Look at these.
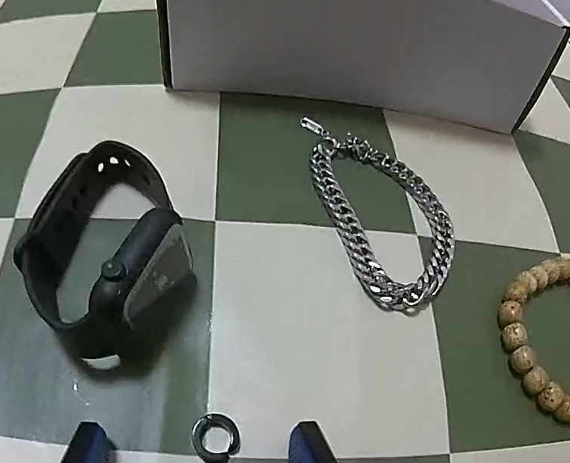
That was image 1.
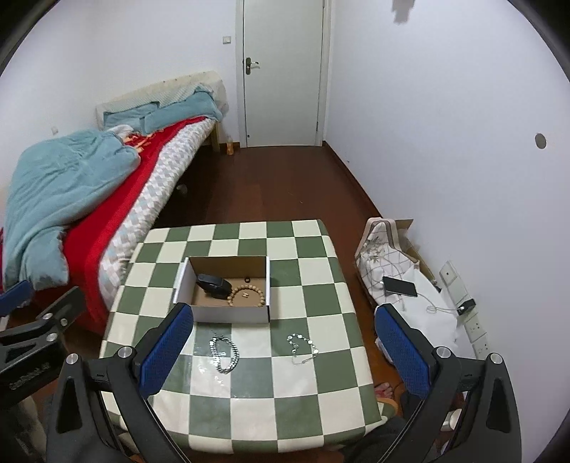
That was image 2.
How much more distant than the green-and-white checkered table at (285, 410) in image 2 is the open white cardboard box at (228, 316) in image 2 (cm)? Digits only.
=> 9.5
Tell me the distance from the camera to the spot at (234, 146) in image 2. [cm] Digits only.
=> 222.6
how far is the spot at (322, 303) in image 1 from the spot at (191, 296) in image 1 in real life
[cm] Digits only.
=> 4.1
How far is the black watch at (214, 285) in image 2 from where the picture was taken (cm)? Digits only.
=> 42.1
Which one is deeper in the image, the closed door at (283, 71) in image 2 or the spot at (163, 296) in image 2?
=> closed door at (283, 71) in image 2
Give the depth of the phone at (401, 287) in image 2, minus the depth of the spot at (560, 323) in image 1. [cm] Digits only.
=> 58.5
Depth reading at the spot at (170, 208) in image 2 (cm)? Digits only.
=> 143.0
